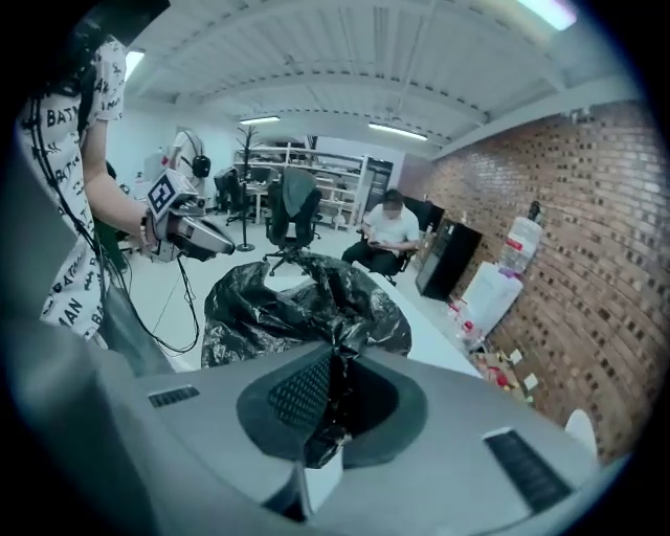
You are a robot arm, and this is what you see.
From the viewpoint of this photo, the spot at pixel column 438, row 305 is 1.84 meters away.
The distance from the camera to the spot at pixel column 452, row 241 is 1.57 meters.
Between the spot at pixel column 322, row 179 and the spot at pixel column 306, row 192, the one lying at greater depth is the spot at pixel column 322, row 179.
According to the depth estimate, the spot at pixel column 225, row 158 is 3.48 meters from the camera.
